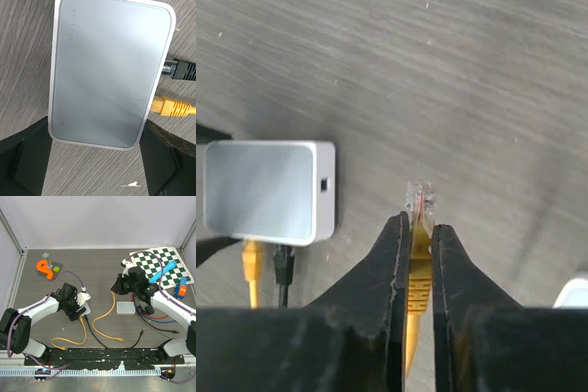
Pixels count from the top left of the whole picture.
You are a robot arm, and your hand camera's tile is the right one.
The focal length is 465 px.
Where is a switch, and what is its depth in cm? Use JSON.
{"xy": [265, 190], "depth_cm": 32.7}
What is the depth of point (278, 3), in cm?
35.9
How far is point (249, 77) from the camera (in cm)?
37.2
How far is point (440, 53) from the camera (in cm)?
30.2
